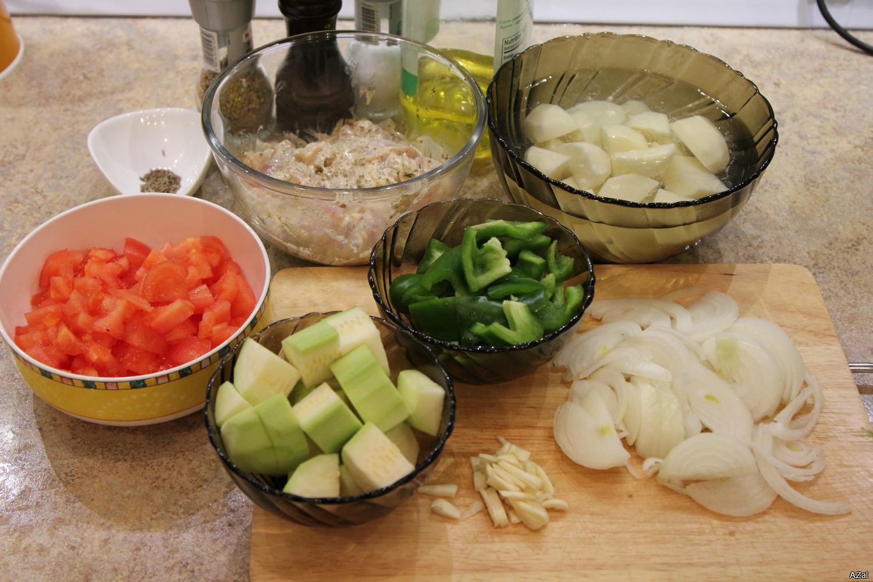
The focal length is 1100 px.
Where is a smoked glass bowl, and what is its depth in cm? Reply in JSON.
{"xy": [620, 85], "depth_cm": 81.1}
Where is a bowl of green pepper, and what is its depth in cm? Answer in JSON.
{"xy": [483, 286], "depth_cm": 64.8}
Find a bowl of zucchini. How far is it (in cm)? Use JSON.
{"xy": [329, 417], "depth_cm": 56.6}
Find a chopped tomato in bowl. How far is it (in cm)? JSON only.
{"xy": [135, 306], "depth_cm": 64.1}
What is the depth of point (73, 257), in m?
0.688
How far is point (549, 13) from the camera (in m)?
1.025
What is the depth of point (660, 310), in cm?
71.2
